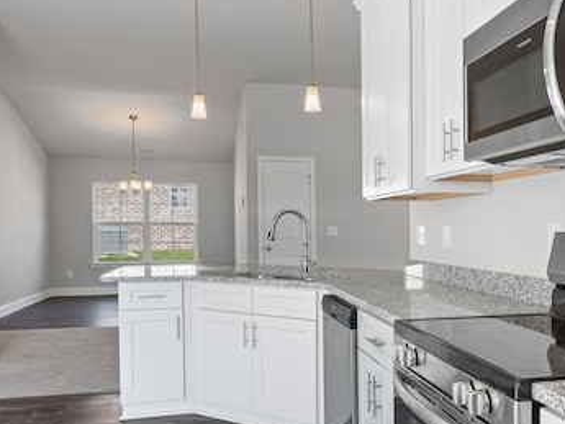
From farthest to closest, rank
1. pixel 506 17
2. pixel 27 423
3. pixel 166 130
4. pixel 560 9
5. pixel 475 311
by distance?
1. pixel 166 130
2. pixel 27 423
3. pixel 475 311
4. pixel 506 17
5. pixel 560 9

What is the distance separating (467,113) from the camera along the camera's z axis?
1928mm

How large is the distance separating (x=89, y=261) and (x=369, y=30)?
340 inches

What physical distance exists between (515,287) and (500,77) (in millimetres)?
929

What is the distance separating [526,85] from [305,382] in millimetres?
2077

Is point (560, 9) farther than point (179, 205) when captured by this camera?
No

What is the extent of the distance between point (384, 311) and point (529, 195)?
746 mm

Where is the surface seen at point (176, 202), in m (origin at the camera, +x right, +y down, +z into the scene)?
(-1.88, -0.18, 10.99)

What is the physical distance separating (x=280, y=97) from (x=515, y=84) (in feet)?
18.6

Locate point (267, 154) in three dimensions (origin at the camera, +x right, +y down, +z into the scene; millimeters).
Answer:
(-154, -680, 7028)

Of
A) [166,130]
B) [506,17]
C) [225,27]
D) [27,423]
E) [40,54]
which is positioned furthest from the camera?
[166,130]

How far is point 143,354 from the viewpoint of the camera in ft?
12.1

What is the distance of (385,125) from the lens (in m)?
2.88

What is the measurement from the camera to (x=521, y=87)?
5.10ft

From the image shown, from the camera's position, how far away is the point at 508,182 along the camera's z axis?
7.68 ft

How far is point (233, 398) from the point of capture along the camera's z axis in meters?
3.48

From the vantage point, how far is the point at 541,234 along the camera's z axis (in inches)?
81.7

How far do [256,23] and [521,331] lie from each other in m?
4.31

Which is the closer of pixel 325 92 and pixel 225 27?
pixel 225 27

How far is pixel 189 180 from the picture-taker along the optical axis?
10.9 m

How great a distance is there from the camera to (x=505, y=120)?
1.65 meters

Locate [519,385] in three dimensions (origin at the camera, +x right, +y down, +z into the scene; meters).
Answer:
(0.45, 0.33, 1.06)

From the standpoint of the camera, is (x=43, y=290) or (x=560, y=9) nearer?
(x=560, y=9)
